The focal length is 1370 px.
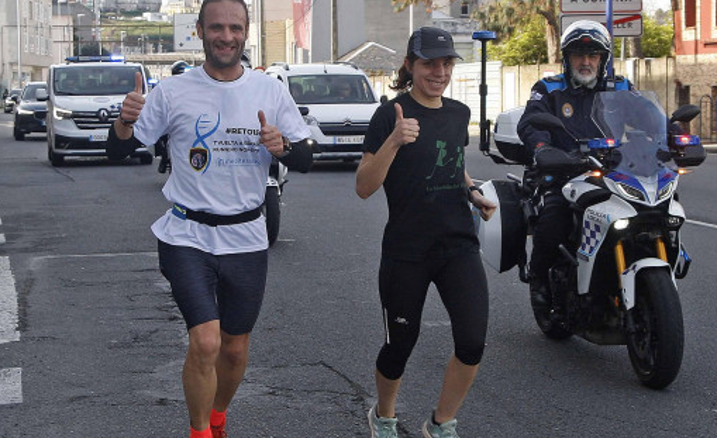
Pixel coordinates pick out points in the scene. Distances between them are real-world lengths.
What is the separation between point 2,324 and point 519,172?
16.2 meters

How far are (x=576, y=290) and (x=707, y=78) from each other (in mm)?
31285

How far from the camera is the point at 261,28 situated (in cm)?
7588

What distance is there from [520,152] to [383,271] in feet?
7.76

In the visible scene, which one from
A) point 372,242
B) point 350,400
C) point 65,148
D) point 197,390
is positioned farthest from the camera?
point 65,148

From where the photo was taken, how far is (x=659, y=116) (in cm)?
700

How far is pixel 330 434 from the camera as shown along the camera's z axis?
5898mm

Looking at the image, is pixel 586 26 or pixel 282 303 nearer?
pixel 586 26

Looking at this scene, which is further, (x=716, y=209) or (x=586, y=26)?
(x=716, y=209)

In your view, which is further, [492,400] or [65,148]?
[65,148]

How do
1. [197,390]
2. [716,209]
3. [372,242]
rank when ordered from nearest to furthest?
1. [197,390]
2. [372,242]
3. [716,209]

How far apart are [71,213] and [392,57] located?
2433 inches

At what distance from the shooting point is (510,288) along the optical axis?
33.0 ft

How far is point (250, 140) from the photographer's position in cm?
510

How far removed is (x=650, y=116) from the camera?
700cm

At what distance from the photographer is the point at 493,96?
49.1m

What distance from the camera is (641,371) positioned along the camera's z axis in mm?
6765

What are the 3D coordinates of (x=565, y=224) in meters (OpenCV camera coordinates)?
(1.10, 0.03, 7.33)

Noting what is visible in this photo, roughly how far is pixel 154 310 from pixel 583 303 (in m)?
3.24

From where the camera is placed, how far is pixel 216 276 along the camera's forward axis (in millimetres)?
5090

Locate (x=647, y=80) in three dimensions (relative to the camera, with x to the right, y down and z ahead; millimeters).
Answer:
(8283, -3962, 39746)

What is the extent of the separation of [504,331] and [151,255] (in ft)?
14.6

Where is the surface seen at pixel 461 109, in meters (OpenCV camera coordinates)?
(0.41, -0.43, 5.44)
